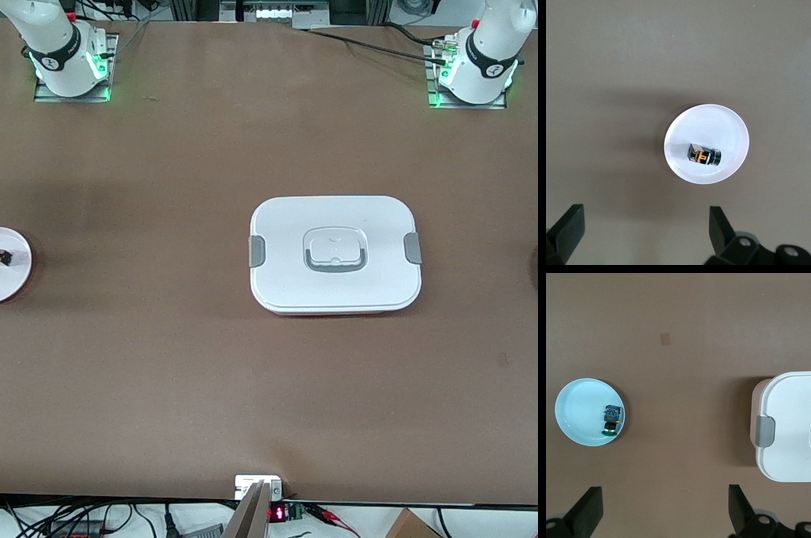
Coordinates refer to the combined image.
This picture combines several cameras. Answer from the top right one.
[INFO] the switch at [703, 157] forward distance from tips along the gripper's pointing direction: 28.8 centimeters
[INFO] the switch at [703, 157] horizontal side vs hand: right
